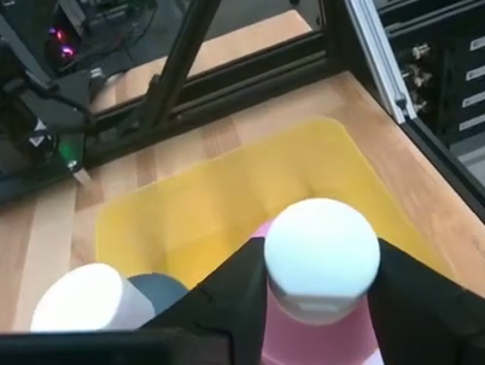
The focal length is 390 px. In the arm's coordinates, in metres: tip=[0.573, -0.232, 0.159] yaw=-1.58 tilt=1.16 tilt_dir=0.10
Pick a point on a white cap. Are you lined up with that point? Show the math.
White cap: pixel (321, 245)
Where the gripper would land if lowered straight down: (325, 251)
Gap right in the picture: about 0.001 m
Gap up in the picture: about -0.010 m
Picture right, in the arm's axes = (cos(yaw), sin(yaw)) = (cos(-1.58), sin(-1.58)) = (-0.009, -1.000)
Picture up, in the arm's axes = (-sin(yaw), cos(yaw)) = (1.000, -0.009)
Move = gap right * picture right + gap up * picture up = 0.001 * (-0.009, -1.000) + (-0.010) * (1.000, -0.009) = (-0.010, -0.001) m
Target = tip + move = (0.573, -0.232) + (-0.010, -0.001) = (0.563, -0.233) m
Distance to move = sqrt((-0.010)^2 + (-0.001)^2) = 0.010 m
Lined up (within 0.02 m)? 0.010 < 0.02, so yes
